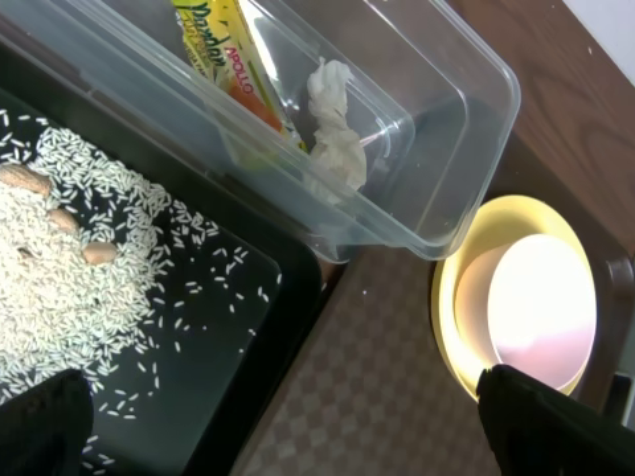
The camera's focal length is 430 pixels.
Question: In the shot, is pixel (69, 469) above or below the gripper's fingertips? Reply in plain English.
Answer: Pixel (69, 469) appears below the gripper's fingertips in the shot.

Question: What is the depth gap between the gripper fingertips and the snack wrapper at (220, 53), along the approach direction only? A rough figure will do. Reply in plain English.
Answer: The gripper's remaining advance to be level with the snack wrapper at (220, 53) is 24 centimeters.

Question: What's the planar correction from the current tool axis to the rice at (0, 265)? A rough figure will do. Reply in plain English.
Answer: The in-plane displacement from the gripper axis to the rice at (0, 265) amounts to 16 centimeters left and 5 centimeters down.

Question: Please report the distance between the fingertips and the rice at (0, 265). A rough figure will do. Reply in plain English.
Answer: The rice at (0, 265) lies roughly 21 centimeters from the fingertips.

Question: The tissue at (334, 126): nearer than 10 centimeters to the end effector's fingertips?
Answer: no

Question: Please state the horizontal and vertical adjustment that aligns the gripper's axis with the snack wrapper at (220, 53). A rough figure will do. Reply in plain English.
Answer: The sideways and vertical offset from the gripper's axis to the snack wrapper at (220, 53) is 4 centimeters left and 6 centimeters up.

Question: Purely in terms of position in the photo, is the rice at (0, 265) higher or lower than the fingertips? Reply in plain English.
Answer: The rice at (0, 265) is higher in the photo.

